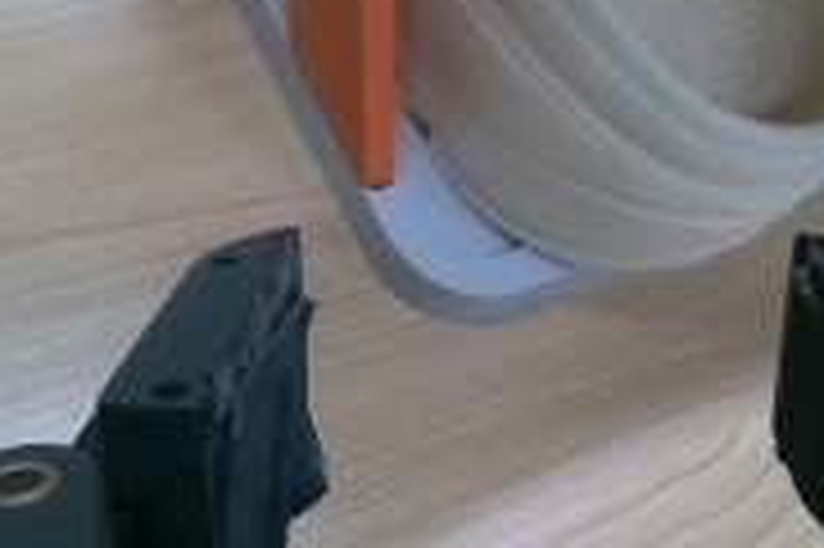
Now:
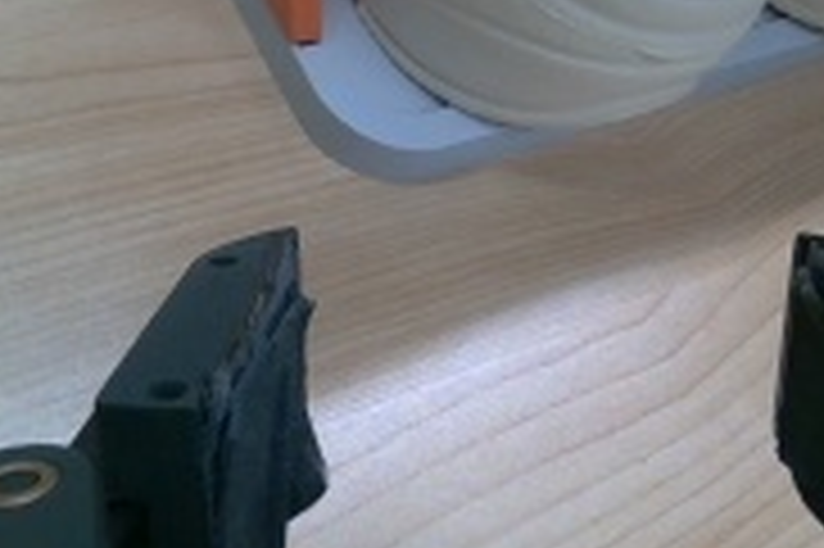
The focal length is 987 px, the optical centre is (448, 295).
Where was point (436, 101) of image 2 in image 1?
[509, 242]
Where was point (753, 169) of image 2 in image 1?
hidden
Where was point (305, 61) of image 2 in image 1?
[376, 203]
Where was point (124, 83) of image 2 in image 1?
[196, 229]
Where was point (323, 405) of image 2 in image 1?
out of view
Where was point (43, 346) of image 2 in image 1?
hidden
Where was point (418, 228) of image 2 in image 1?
[490, 371]
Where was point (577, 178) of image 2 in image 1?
[646, 310]
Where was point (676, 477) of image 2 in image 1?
out of view
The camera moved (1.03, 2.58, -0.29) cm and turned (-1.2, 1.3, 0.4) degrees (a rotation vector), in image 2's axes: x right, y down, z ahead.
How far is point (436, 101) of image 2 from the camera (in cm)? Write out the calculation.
Same point in image 1: (509, 242)
Lens distortion: small
Without the rotation = (509, 242) rotated by (1.2, -1.3, -0.4) degrees = (486, 221)
Disparity in y = 221 - 101 = 120 px
Pixels from centre = 221 - 295 = -74 px
Depth = (focal length * move down - pixels from centre * move ahead) / disparity = (987 * 2.58 - (-74) * (-0.29)) / 120 = (2546.46 - 21.46) / 120 = 2525 / 120 = 21.0 cm
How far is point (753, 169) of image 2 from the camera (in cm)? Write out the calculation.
Same point in image 1: hidden, so can't triangulate
Estimated depth: about 25.5 cm
